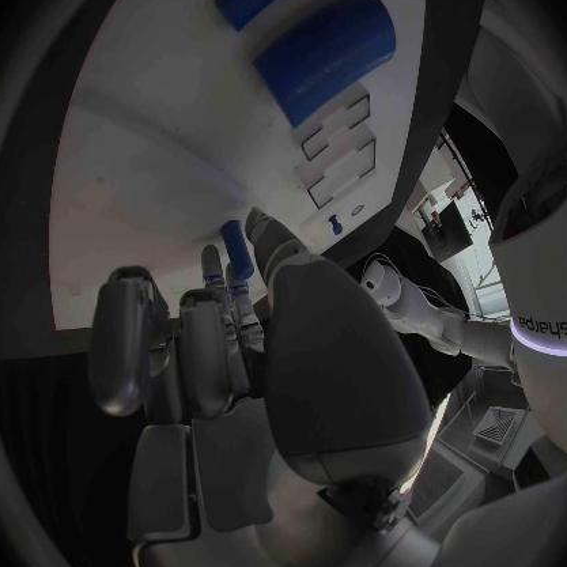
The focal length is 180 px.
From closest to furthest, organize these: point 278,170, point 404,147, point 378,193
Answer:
point 278,170, point 404,147, point 378,193

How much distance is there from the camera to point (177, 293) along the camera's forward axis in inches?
8.04

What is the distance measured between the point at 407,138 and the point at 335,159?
0.130 metres

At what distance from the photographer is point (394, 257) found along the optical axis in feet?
4.369

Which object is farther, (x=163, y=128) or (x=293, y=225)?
(x=293, y=225)

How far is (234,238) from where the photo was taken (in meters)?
0.134

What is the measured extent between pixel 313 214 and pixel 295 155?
95 millimetres

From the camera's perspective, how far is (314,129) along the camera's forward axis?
0.333 ft

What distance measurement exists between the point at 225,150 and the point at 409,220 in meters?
1.882

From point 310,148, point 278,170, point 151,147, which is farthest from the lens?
point 278,170

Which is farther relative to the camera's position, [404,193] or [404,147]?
[404,193]

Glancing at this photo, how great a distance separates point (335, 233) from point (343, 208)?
3.0 centimetres

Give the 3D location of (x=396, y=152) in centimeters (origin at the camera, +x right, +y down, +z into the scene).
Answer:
(13.9, -13.0, 18.0)

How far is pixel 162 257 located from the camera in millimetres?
125

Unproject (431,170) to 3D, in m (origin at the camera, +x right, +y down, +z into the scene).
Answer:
(1.380, -0.852, 1.258)

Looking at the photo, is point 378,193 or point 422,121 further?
point 378,193

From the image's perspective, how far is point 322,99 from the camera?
0.208 ft

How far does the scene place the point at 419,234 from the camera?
1450 millimetres

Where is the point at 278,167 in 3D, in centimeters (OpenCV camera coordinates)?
(-0.4, -7.1, 13.1)

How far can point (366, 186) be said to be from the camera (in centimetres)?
21.2

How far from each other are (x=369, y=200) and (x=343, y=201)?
2.88 inches

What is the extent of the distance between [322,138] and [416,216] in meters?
1.939

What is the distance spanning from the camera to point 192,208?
0.349 feet
